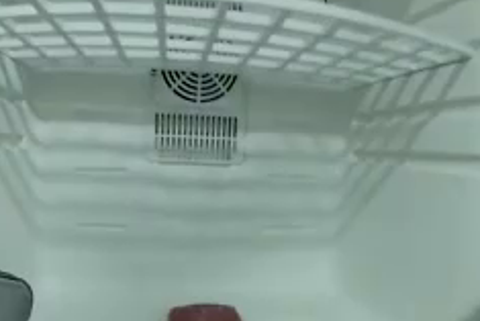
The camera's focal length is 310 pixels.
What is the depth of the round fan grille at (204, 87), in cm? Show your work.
Real size ≈ 6.3 cm
Edges: (167, 84), (230, 90)
Size in the image = √((230 − 167)² + (90 − 84)²) = 63 px
Distance = focal length × real size / size in the image = 310 × 6.3 / 63 = 31.0 cm
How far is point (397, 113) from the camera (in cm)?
25.0
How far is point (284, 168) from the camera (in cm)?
33.5
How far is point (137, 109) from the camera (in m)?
0.306
